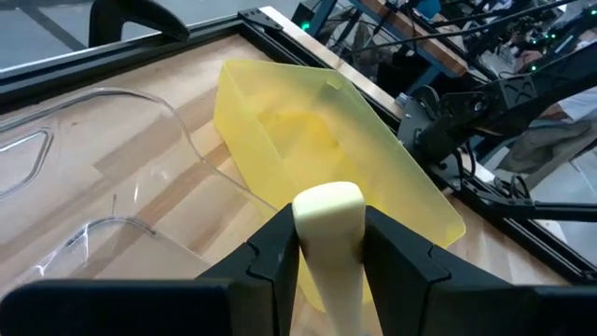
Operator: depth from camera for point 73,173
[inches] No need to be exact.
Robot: I'd estimate 9 inches.
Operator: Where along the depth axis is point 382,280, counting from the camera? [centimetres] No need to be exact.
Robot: Depth: 8 centimetres.
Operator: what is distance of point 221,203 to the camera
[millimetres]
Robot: Somewhere near 281 millimetres.
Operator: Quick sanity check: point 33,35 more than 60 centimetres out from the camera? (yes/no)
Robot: yes
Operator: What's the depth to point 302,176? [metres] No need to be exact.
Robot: The camera is 0.36 metres from point 302,176.
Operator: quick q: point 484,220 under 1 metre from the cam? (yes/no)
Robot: yes
